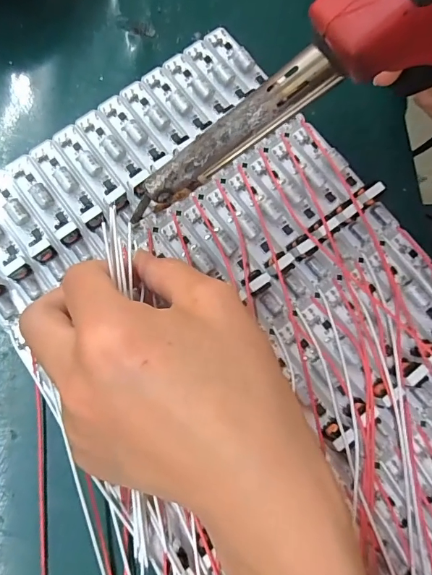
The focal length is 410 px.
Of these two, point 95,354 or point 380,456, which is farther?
point 380,456

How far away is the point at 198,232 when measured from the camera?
8.36 inches

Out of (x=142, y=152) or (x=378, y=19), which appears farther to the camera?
(x=142, y=152)

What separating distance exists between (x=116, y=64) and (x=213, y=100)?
0.193ft

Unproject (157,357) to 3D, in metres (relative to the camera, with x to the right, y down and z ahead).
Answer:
(-0.019, 0.020, 0.127)

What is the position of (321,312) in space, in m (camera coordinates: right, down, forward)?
(0.050, 0.010, 0.218)

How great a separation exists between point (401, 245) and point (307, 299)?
58 millimetres

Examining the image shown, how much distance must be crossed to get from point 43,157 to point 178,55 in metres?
0.097

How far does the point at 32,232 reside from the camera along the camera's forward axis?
7.78 inches

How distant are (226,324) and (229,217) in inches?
3.55

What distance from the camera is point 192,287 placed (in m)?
0.154

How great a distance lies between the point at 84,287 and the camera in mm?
139

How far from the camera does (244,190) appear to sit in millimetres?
218

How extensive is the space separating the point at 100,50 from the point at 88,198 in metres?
0.088

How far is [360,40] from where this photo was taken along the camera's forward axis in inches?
5.18

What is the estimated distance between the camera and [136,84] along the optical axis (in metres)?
0.214

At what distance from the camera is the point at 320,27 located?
0.134 m

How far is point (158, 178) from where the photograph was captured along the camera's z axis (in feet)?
0.556

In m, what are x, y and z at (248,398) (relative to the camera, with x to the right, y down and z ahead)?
(0.008, 0.033, 0.133)

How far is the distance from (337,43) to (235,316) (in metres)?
0.097
